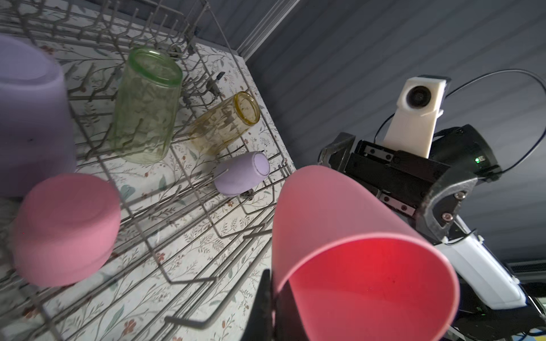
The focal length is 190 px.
Question: Looking at this photo, which side of the pink plastic tumbler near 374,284 holds the lilac cup near 247,167, left or right?
Answer: left

Question: If the camera image is displayed rotated a half-turn, which side, left or right, would the lilac cup near 247,167 be on relative to the pink plastic tumbler?
Answer: right

Question: Tearing strips off a print of this image starting at its bottom, which of the pink plastic tumbler or the lilac cup near 247,167 is torn away first?
Answer: the pink plastic tumbler

Question: Would a student be correct in claiming the camera is closer to the pink cup near 69,216 than to the pink plastic tumbler?
Answer: no

